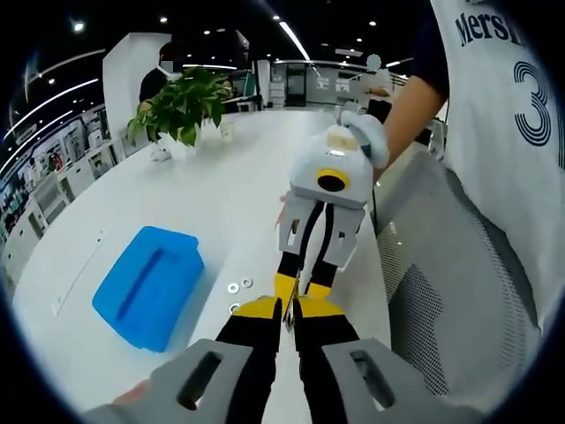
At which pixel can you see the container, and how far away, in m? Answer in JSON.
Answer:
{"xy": [145, 283], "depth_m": 0.215}

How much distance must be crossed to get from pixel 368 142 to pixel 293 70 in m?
6.81

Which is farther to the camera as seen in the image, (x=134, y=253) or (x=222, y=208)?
(x=222, y=208)

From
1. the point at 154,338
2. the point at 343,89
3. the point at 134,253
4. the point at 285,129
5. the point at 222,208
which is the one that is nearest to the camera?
the point at 154,338

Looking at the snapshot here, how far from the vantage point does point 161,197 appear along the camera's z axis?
0.41m

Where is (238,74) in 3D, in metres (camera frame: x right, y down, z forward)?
(-1.406, -4.176, 4.360)

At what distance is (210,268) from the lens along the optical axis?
0.831 ft

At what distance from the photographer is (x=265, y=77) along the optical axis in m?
5.22

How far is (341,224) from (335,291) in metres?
0.10

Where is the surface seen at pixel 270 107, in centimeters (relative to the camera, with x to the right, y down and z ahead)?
(-52.1, -372.6, 581.4)

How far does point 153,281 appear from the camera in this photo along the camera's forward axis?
0.22 m

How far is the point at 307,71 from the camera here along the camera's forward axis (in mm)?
4925

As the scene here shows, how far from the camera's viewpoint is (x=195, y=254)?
0.23 m

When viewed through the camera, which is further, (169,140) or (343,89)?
(343,89)

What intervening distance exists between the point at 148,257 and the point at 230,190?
0.24 metres

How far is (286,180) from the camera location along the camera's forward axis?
0.46 metres

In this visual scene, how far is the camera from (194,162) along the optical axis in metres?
0.58

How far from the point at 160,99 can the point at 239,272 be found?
63.2 centimetres
